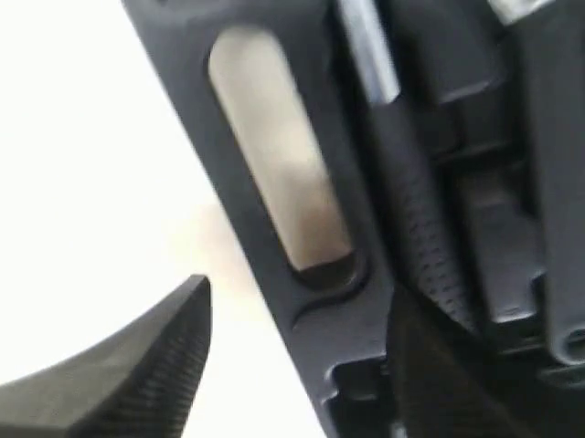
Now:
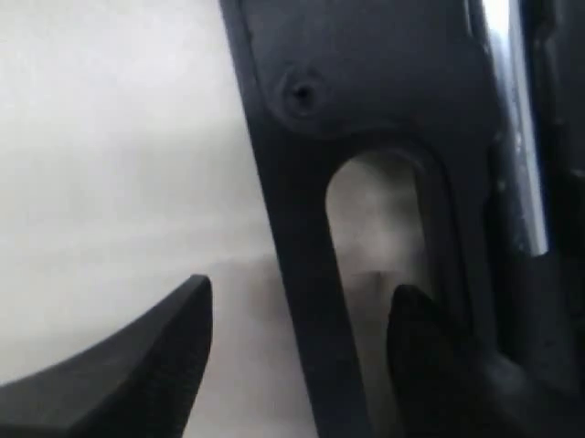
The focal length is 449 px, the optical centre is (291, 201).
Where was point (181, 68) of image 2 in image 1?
out of view
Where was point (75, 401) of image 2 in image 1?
on the gripper
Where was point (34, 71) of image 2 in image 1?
out of view
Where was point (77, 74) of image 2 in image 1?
out of view
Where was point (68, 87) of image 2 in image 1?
out of view
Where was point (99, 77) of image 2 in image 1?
out of view
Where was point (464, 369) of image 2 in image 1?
on the gripper
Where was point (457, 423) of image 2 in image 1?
on the gripper
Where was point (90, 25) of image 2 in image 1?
out of view
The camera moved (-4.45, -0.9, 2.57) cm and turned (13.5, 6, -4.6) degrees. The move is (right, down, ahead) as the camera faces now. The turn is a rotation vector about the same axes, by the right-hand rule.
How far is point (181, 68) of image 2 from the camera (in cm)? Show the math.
Same point in image 1: out of view, so can't triangulate
Depth ~ 12.9 cm
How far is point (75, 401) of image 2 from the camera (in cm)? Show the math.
Same point in image 1: it moves with the camera, so can't triangulate
Depth ~ 5.9 cm
